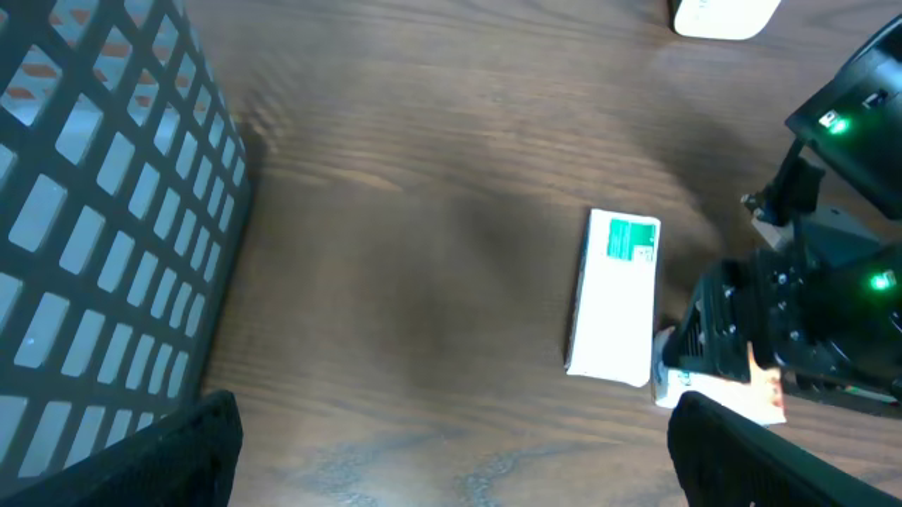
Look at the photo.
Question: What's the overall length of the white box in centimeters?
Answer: 12.2

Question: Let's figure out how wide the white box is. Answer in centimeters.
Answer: 5.4

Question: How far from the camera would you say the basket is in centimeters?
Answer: 18.5

